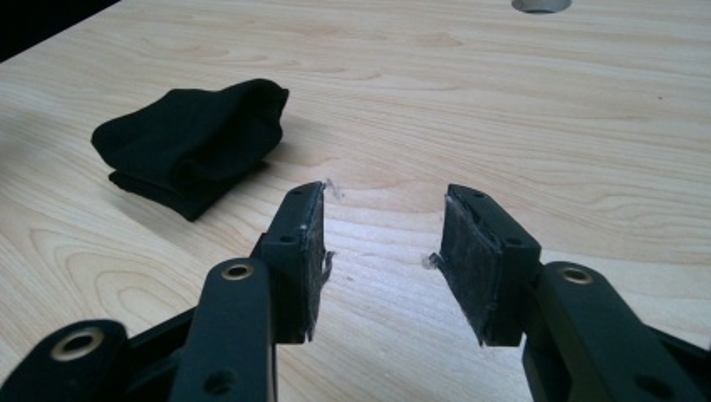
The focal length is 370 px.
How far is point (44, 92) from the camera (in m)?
0.360
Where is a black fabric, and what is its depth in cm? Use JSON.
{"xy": [181, 146], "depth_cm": 19.4}
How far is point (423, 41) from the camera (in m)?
0.310
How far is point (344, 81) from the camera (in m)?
0.288
